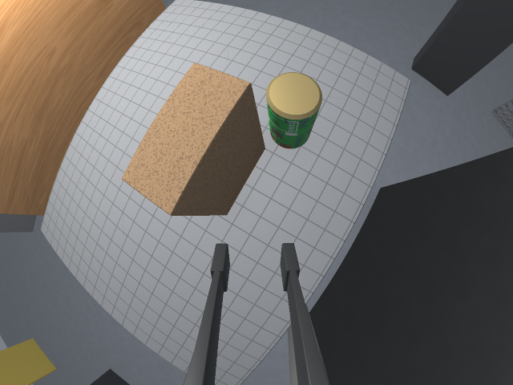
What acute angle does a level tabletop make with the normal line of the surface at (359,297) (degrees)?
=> 0 deg
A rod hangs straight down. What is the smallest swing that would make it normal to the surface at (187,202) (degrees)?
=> 90 deg
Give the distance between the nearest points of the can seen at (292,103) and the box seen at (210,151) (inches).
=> 0.7 inches
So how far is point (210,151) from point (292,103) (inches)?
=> 4.7 inches
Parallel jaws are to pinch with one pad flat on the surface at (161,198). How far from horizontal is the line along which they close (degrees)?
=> 90 deg
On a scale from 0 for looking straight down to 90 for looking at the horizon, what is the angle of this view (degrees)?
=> 8 deg
